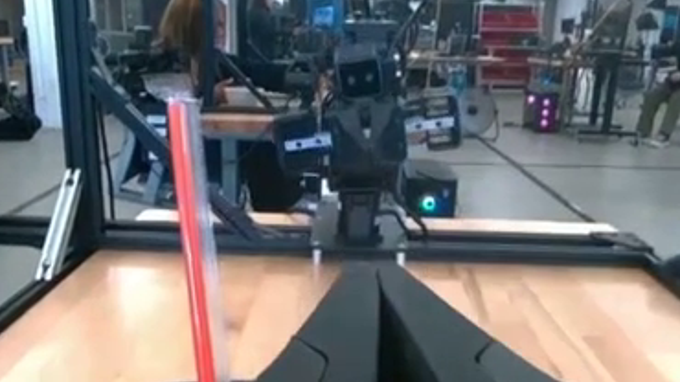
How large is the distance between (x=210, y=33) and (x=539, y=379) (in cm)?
193.4

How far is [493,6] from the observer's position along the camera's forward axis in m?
4.198

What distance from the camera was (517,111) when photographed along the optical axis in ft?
14.553

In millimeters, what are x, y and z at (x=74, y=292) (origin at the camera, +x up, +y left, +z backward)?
(-105, 274, -598)

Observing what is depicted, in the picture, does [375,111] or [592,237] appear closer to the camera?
[375,111]

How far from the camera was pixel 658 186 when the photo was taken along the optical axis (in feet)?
11.751

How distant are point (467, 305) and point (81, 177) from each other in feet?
1.504

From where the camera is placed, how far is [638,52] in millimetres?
4206

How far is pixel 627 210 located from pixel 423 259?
2813 millimetres

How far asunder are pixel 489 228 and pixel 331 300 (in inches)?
27.93

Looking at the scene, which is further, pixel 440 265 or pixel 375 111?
pixel 440 265

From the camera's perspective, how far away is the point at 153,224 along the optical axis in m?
0.744

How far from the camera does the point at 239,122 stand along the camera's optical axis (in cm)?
168.5

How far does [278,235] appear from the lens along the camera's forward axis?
71.9 cm

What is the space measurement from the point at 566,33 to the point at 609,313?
4153mm

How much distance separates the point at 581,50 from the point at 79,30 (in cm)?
414.3

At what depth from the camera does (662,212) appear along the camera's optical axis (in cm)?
313.4

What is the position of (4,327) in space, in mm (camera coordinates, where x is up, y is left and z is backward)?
(-124, 304, -520)

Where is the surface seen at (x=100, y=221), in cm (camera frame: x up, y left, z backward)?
(-3.7, 29.1, -70.5)

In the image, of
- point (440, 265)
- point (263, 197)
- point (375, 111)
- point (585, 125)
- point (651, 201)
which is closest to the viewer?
point (375, 111)

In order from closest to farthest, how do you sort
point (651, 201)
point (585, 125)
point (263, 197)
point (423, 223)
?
1. point (423, 223)
2. point (263, 197)
3. point (651, 201)
4. point (585, 125)

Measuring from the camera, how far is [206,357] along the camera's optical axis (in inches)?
6.56

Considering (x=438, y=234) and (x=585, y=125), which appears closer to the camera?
(x=438, y=234)
